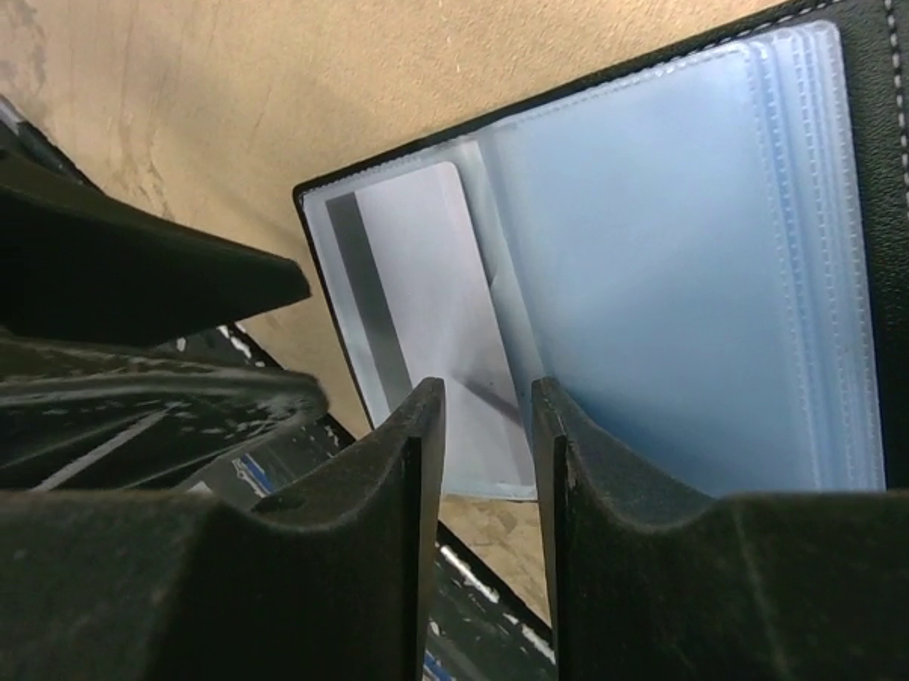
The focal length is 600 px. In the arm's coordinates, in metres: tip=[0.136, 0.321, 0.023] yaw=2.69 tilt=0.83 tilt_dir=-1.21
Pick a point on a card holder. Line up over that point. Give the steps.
Card holder: pixel (847, 409)
Where the gripper would land: (504, 380)
Error right in the picture ≈ 0.076 m
Error up in the picture ≈ 0.016 m (measured in the arm's xy plane; from this camera angle, the point appears below the landing spot)
Picture right, in the arm's axes = (cos(yaw), sin(yaw)) = (cos(2.69), sin(2.69)) = (-0.900, 0.436)
Picture up, in the arm's axes = (-sin(yaw), cos(yaw)) = (-0.436, -0.900)
Move = error right × picture right + error up × picture up = 0.076 × (-0.900, 0.436) + 0.016 × (-0.436, -0.900) = (-0.075, 0.019) m
Goal = tip + move = (0.136, 0.321) + (-0.075, 0.019) = (0.061, 0.340) m
Distance to move = √((-0.075)² + 0.019²) = 0.077 m
Already lined up (within 0.02 m)? 0.077 ≥ 0.02, so no
